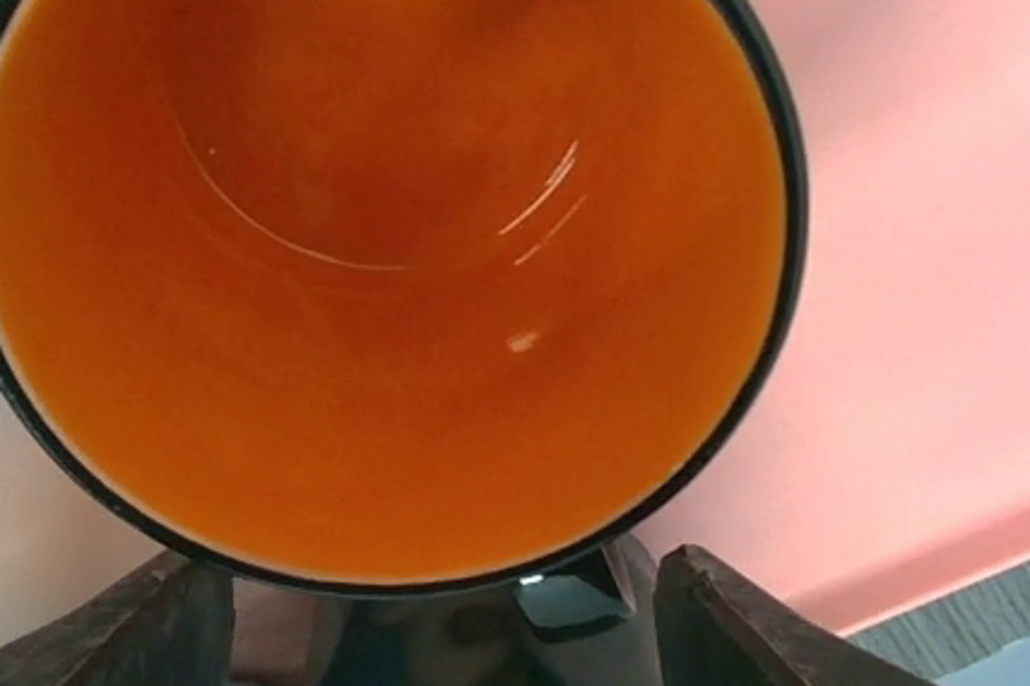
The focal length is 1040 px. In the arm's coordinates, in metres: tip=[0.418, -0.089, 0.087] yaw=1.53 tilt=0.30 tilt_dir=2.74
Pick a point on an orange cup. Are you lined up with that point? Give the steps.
Orange cup: pixel (379, 160)
Spot straight below the gripper: (406, 324)
Gap right in the image: about -0.005 m
Gap up in the image: about 0.038 m
Image right, in the arm's axes = (cos(yaw), sin(yaw)) = (cos(1.53), sin(1.53)) = (0.041, 0.999)
Image up, in the arm's axes = (-sin(yaw), cos(yaw)) = (-0.999, 0.041)
Move = gap right * image right + gap up * image up = -0.005 * (0.041, 0.999) + 0.038 * (-0.999, 0.041) = (-0.038, -0.003) m
New position = tip + move = (0.418, -0.089) + (-0.038, -0.003) = (0.380, -0.092) m
Distance to move = sqrt((-0.038)^2 + (-0.003)^2) = 0.038 m
Lined up (within 0.02 m)? 0.038 >= 0.02, so no
